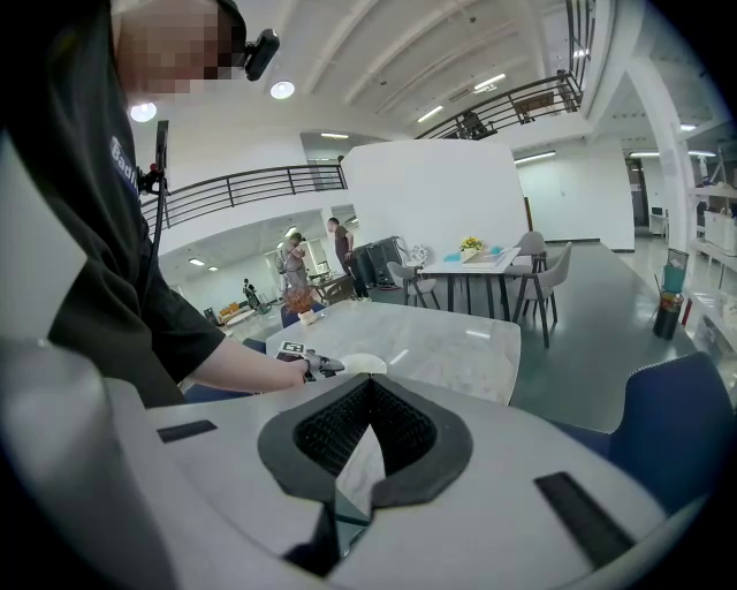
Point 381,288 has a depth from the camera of 13.0 feet.
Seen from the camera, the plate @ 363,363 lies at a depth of 1.6 feet.
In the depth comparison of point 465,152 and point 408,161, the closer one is point 465,152.
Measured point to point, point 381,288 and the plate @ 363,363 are 11.5 feet apart.
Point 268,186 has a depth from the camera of 11.4 feet.
